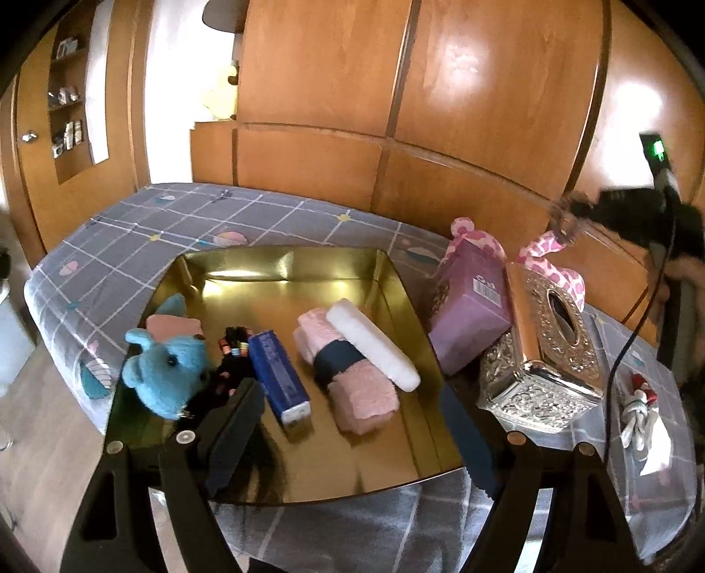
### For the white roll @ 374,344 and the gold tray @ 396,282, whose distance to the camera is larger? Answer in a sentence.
In terms of distance to the camera, between the white roll @ 374,344 and the gold tray @ 396,282 the larger belongs to the gold tray.

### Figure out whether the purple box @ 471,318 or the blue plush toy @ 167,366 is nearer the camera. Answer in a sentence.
When the blue plush toy @ 167,366 and the purple box @ 471,318 are compared by distance to the camera, the closer is the blue plush toy.

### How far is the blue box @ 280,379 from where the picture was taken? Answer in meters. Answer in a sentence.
In camera coordinates, the blue box @ 280,379 has a depth of 0.186 m.

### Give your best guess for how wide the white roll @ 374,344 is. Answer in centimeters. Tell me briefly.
The white roll @ 374,344 has a width of 2.6 cm.

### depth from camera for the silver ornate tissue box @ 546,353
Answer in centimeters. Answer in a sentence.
The silver ornate tissue box @ 546,353 has a depth from the camera of 17.7 cm.

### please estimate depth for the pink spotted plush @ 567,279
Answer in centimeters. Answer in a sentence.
In camera coordinates, the pink spotted plush @ 567,279 has a depth of 28.4 cm.

